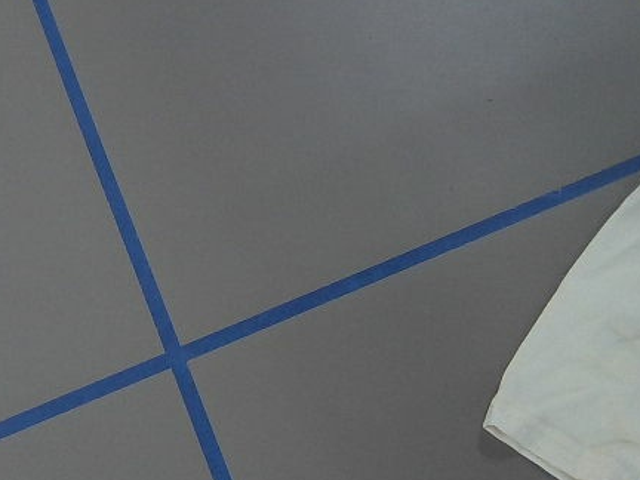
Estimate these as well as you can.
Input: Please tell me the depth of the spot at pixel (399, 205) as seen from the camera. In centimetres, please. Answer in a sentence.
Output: The range from the camera to the spot at pixel (399, 205) is 45.5 cm.
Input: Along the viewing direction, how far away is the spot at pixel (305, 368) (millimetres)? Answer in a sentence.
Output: The camera sees the spot at pixel (305, 368) at a depth of 420 mm.
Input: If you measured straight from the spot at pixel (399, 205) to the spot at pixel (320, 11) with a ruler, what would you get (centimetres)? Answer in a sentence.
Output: The direct distance between the spot at pixel (399, 205) and the spot at pixel (320, 11) works out to 15.5 cm.
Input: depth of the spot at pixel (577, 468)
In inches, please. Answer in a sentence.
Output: The distance from the camera to the spot at pixel (577, 468) is 16.0 in.
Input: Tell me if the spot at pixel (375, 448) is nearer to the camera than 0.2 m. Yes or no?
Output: no
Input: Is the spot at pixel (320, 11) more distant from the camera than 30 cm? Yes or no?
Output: yes
